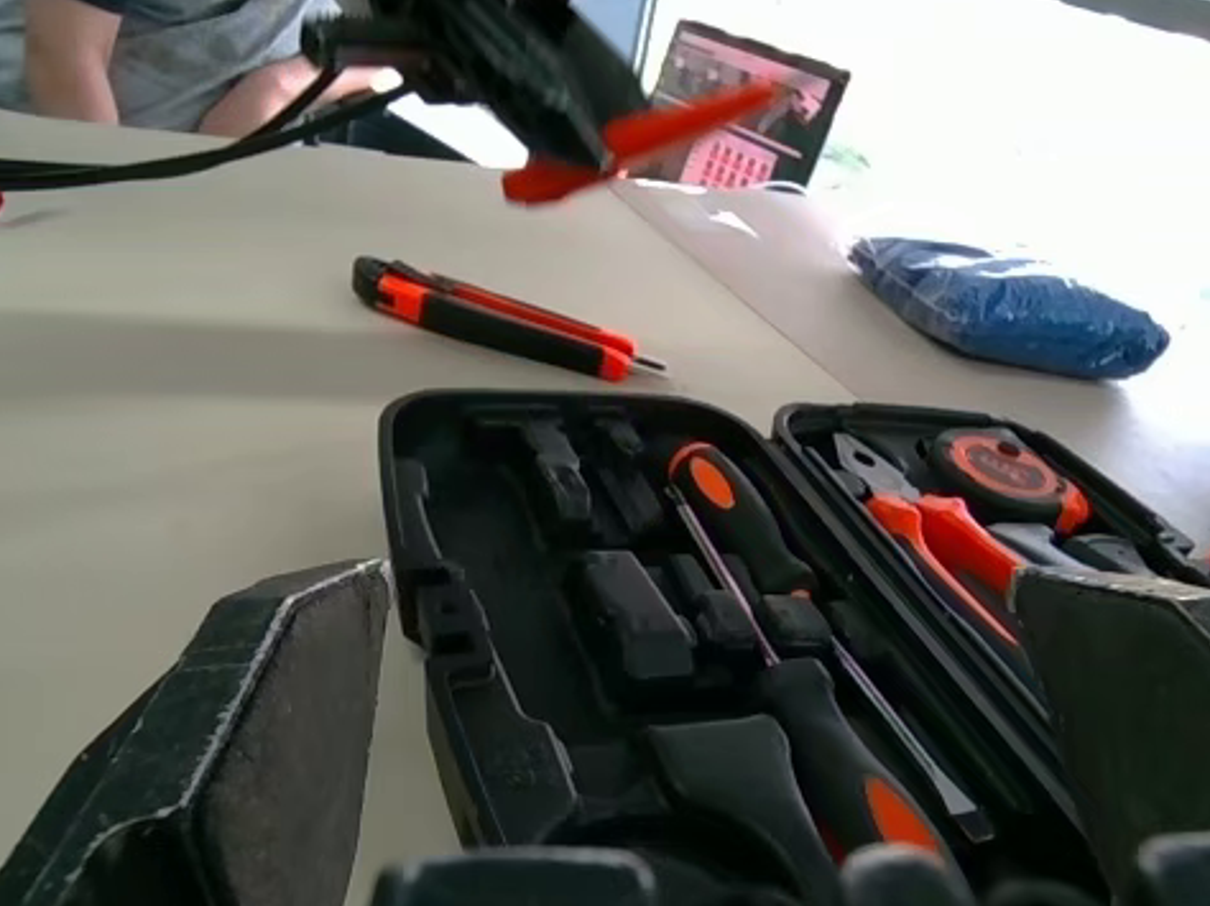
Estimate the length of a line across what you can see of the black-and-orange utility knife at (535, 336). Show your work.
True size ≈ 13.4 cm
Endpoints: (353, 275), (634, 369)
Apparent size = √((634 − 353)² + (369 − 275)²) = 296 px
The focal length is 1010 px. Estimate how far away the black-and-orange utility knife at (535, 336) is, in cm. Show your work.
Distance = focal length × true size ÷ apparent size = 1010 × 13.4 ÷ 296 = 45.7 cm
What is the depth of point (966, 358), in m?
0.60
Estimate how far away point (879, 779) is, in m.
0.23
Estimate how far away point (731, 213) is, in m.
0.76
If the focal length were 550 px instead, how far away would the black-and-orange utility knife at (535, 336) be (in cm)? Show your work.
Distance = focal length × true size ÷ apparent size = 550 × 13.4 ÷ 296 = 24.9 cm
